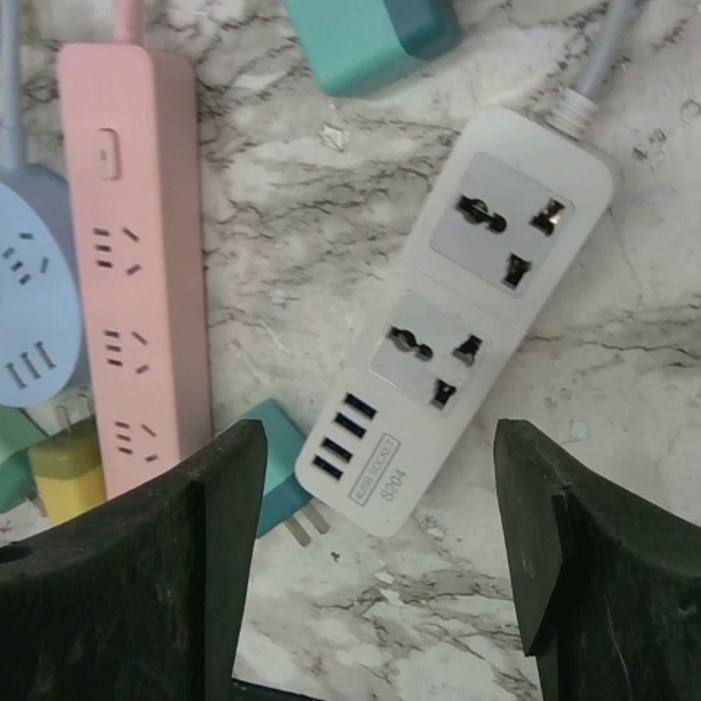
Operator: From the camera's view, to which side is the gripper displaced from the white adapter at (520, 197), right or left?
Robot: left
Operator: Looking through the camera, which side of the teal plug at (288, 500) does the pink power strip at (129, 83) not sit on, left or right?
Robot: right
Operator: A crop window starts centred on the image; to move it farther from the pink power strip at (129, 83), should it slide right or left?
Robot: right
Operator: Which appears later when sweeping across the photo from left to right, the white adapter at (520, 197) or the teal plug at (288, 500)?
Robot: the white adapter
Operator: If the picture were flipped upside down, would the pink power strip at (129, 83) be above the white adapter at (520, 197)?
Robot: no
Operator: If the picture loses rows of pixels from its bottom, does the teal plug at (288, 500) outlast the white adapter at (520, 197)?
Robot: no
